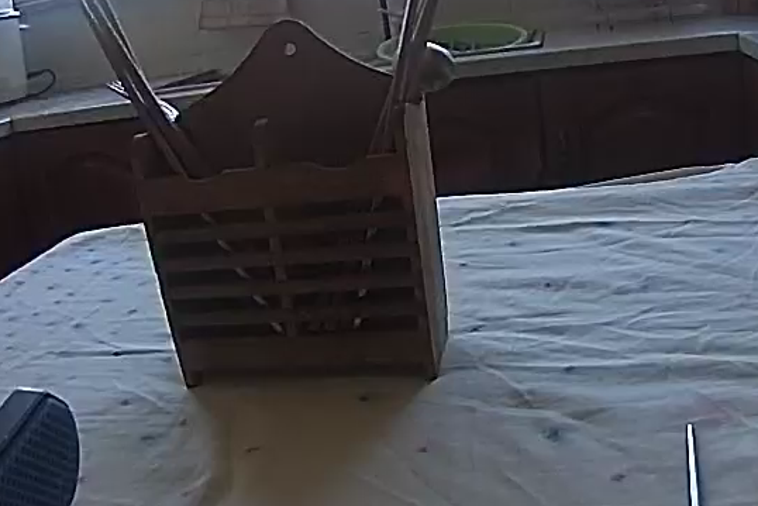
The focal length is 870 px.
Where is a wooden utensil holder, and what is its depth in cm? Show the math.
Position in the image: (285, 269)
Endpoints: (157, 270), (438, 238)
Span in the image = √((438 - 157)² + (270 - 238)²) = 283 px
Physical span ≈ 15.2 cm
Distance from the camera = focal length × physical span / span in the image = 870 × 15.2 / 283 = 46.7 cm
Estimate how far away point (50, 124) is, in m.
1.65
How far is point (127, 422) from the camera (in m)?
0.41
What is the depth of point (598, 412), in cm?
37.3
